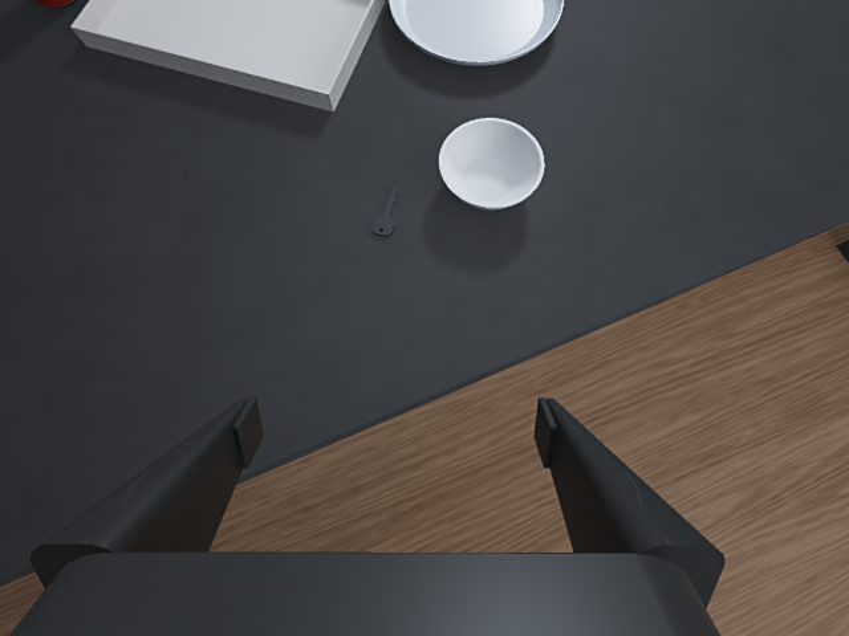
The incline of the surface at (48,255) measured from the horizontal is 0°.
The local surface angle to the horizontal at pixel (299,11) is 0°.
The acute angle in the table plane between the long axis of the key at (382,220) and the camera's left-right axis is 74°.
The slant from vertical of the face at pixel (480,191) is 89°.
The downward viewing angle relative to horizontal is 73°.
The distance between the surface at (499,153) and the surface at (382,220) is 13.3 centimetres.
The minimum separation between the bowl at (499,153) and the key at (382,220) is 4.6 centimetres.
